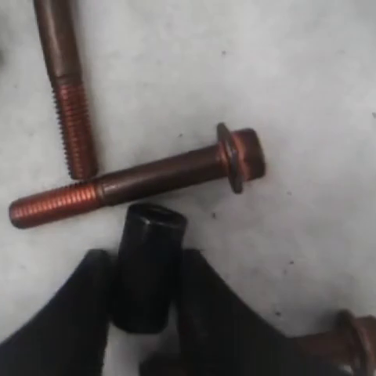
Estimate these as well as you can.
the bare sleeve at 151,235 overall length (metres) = 0.036
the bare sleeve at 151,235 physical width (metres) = 0.018
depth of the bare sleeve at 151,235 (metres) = 0.102
